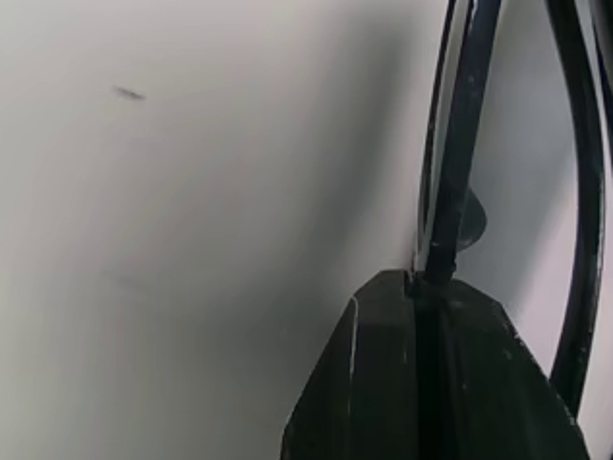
| the point at (302, 198) camera range | 0.188 m |
| depth at the point at (323, 149) | 0.185 m |
| measured distance the point at (323, 149) to the point at (526, 377) | 0.101 m |
| measured distance the point at (302, 198) to the point at (159, 240) | 0.036 m |
